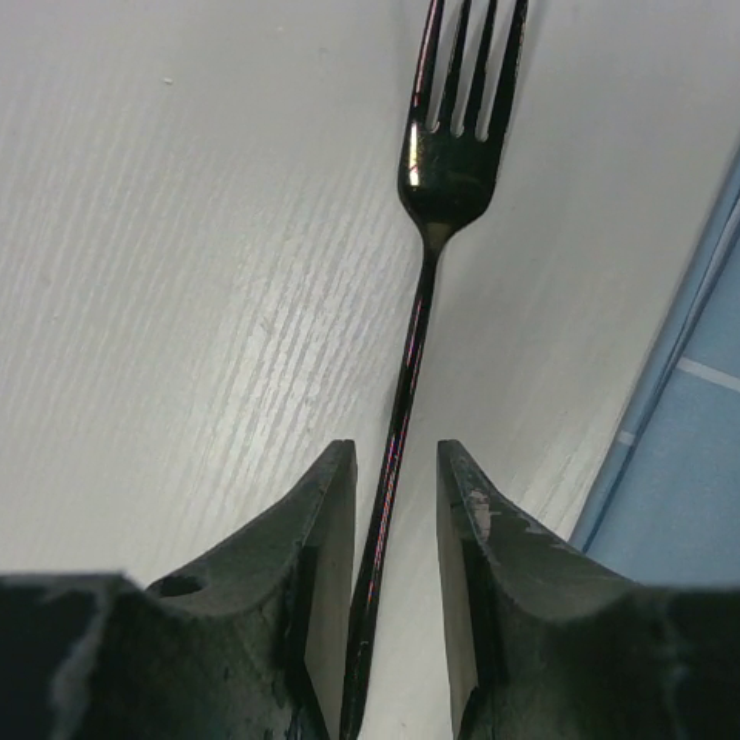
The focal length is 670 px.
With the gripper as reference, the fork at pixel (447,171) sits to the right.
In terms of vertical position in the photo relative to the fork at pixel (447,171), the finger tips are further down.
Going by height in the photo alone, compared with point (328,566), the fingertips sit higher.
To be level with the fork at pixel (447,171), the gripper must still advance 6 centimetres.
